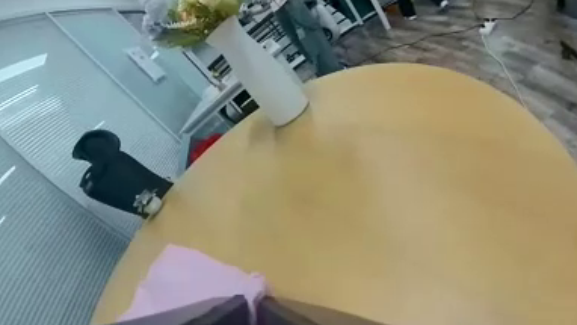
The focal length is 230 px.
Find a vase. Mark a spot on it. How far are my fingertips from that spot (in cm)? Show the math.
Where the fingertips would meet: at (244, 292), depth ≈ 10.7 cm
Vase: at (268, 80), depth ≈ 42.2 cm
Ahead = object depth - fingertip depth = 42.2 - 10.7 = 31.5 cm
Right of the fingertips ≈ 2.6 cm
Down from the fingertips ≈ -25.9 cm
Distance = √(ahead² + right² + down²) = √(31.5² + 2.6² + (-25.9)²) = 40.9 cm
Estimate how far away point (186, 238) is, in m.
0.45
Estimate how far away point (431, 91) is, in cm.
24.0
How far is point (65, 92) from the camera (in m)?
1.21
